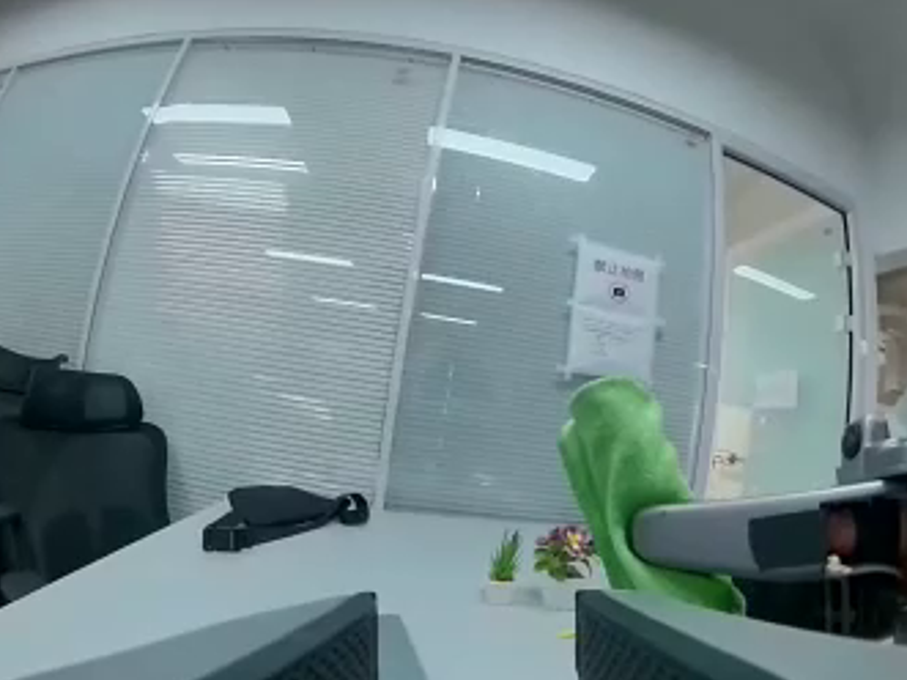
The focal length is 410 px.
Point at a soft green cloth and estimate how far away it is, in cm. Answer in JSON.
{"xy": [617, 453], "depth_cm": 17.5}
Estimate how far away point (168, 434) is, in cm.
112.2
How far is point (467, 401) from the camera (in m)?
1.275
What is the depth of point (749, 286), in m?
1.533
